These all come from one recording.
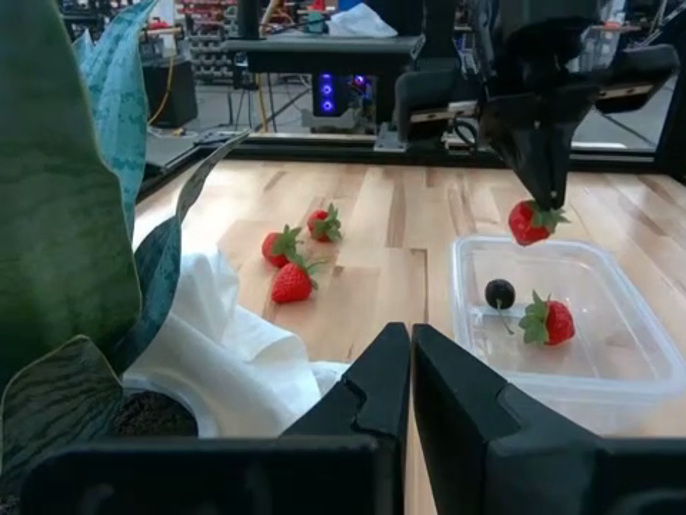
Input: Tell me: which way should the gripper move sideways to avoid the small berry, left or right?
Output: left
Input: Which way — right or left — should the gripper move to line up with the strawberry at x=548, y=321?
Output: right
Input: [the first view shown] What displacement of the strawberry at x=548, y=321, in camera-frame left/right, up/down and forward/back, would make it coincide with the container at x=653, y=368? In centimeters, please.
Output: right: 3.9 centimeters; down: 2.0 centimeters; back: 6.8 centimeters
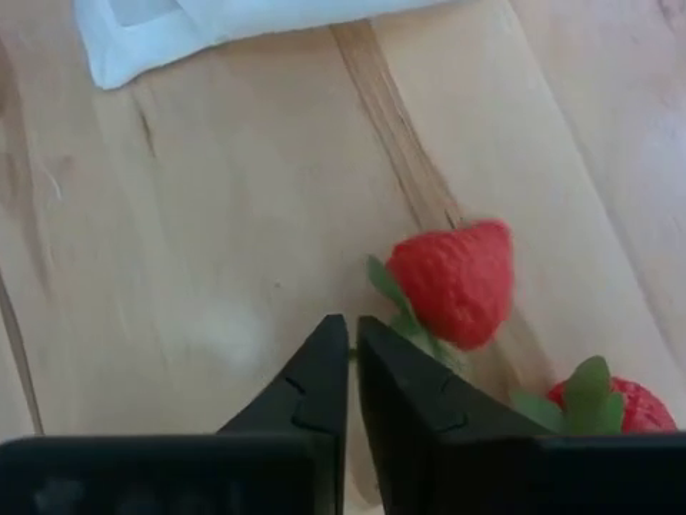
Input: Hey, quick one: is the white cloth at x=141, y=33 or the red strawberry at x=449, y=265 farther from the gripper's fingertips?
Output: the white cloth
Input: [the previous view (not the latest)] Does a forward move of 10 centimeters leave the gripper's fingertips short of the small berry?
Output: yep
